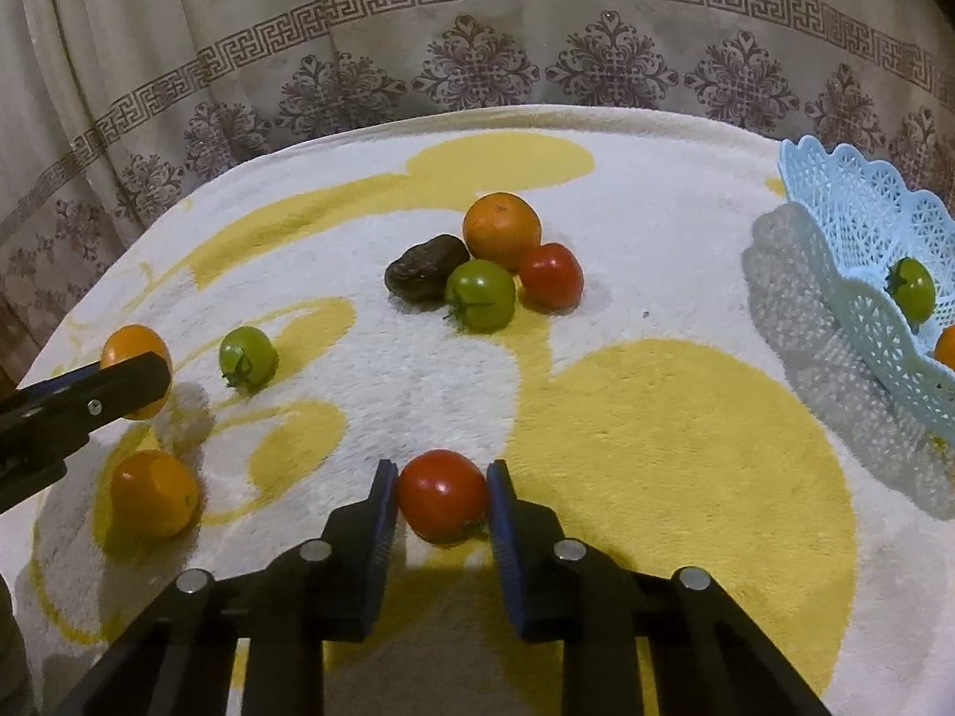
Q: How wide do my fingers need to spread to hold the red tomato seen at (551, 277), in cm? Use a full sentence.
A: In reality, the red tomato seen at (551, 277) is 2.7cm wide.
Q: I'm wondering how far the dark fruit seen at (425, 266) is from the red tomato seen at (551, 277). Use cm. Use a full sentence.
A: From the red tomato seen at (551, 277) to the dark fruit seen at (425, 266) it is 5.5cm.
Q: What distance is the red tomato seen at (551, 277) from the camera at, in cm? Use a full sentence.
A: From the look of it, the red tomato seen at (551, 277) is 16.2cm from the camera.
